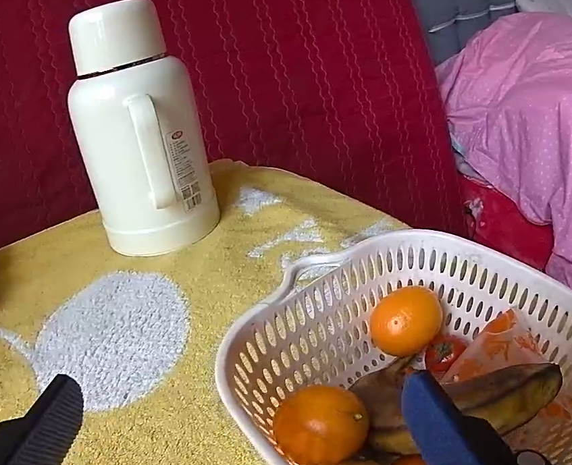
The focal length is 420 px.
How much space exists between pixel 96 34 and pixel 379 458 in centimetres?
37.9

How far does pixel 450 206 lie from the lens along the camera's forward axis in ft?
3.946

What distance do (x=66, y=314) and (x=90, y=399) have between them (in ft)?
0.359

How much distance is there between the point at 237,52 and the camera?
0.900 metres

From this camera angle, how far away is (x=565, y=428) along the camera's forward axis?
145mm

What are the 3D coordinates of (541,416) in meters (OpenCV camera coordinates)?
(0.124, 0.083, 0.155)

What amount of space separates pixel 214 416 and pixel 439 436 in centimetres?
17.2

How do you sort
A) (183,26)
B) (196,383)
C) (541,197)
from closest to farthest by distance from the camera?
(196,383) → (183,26) → (541,197)

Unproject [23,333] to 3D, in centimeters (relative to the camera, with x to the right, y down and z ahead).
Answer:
(-22.7, 8.6, 30.1)

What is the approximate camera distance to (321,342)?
22.9cm

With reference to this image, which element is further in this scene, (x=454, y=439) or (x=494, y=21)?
(x=494, y=21)

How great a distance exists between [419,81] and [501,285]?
3.363 ft

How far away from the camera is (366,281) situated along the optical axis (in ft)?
0.800

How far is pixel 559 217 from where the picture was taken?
883mm

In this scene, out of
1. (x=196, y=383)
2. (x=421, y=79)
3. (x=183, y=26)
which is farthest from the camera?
(x=421, y=79)

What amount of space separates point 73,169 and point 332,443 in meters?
0.827

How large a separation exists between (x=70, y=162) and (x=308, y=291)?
0.763 m

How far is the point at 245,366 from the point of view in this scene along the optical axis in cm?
19.1

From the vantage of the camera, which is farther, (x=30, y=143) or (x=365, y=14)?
(x=365, y=14)

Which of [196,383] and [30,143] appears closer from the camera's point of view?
[196,383]

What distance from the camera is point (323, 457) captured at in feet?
0.509

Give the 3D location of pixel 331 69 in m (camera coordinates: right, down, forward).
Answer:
(0.122, -0.410, 0.990)

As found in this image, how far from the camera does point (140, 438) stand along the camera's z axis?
0.214 meters
